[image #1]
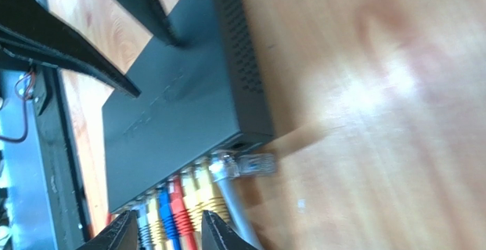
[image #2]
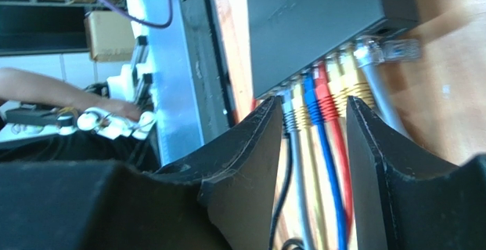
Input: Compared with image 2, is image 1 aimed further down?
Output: no
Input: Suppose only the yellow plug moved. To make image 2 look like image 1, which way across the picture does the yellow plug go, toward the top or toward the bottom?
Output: toward the bottom
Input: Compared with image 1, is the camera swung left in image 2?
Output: yes
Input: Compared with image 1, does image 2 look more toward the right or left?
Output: left
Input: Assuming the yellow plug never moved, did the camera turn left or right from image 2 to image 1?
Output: right
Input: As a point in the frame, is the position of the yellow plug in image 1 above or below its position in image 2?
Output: below
